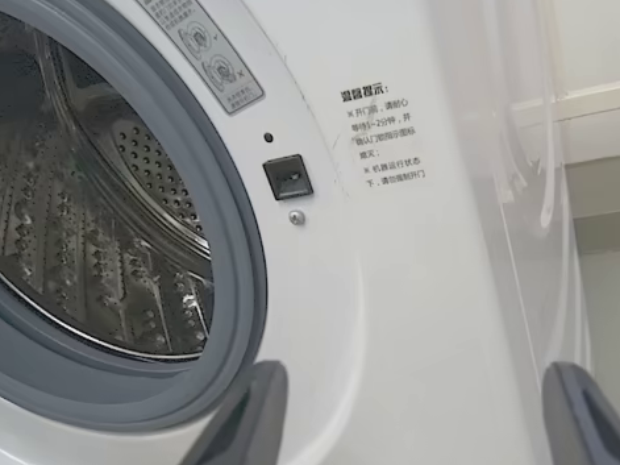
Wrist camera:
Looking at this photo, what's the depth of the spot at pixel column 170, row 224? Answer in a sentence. In camera coordinates, the spot at pixel column 170, row 224 has a depth of 765mm.
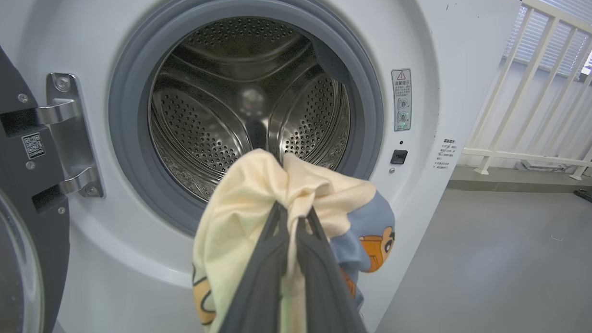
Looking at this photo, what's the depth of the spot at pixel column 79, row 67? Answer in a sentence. In camera coordinates, the spot at pixel column 79, row 67 has a depth of 216mm.
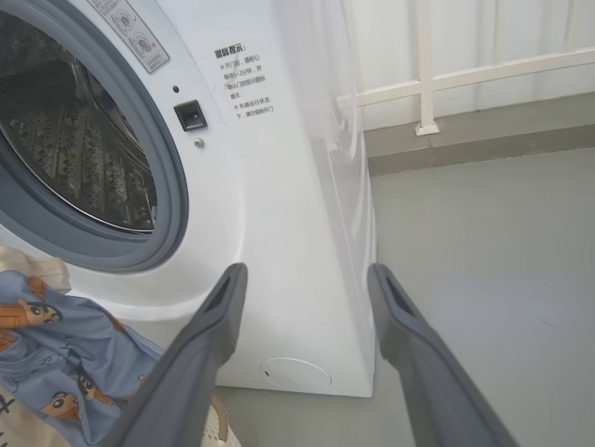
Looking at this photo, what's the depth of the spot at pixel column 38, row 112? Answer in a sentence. In camera coordinates, the spot at pixel column 38, row 112 has a depth of 511mm.
